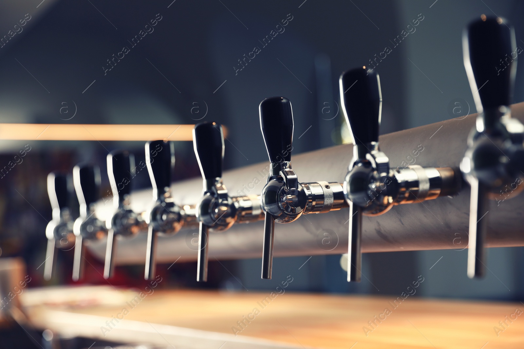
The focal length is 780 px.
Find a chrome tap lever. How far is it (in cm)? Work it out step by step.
Position in the image: (364, 157)
Endpoints: (358, 281), (364, 67)
Size in pixels = √((364 - 358)² + (281 - 67)²) = 214 px
Real size ≈ 18.8 cm
Distance from the camera = focal length · real size / size in pixels = 780 · 18.8 / 214 = 68.5 cm
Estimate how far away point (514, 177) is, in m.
0.56
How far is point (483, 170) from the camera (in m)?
0.55
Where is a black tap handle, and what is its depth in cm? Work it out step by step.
Position in the image: (490, 61)
Endpoints: (488, 18), (492, 121)
Size in pixels = √((492 - 488)² + (121 - 18)²) = 103 px
Real size ≈ 7.6 cm
Distance from the camera = focal length · real size / size in pixels = 780 · 7.6 / 103 = 57.6 cm
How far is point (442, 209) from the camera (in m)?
0.70
